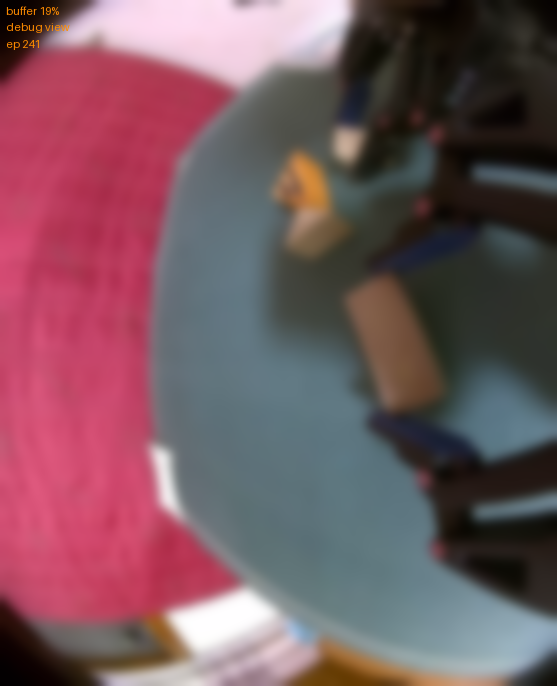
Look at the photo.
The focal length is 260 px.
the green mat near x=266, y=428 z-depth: 20.7 cm
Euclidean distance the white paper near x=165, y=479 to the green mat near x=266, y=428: 30.9 cm
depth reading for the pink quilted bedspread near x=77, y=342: 34.4 cm
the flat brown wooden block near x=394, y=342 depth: 10.5 cm
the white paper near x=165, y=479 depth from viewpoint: 36.9 cm
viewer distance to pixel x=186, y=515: 33.5 cm
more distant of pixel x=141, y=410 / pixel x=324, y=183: pixel x=141, y=410
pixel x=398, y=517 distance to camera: 12.5 cm
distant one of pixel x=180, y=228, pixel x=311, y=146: pixel x=180, y=228
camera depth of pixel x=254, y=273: 21.9 cm
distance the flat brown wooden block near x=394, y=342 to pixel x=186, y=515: 42.9 cm
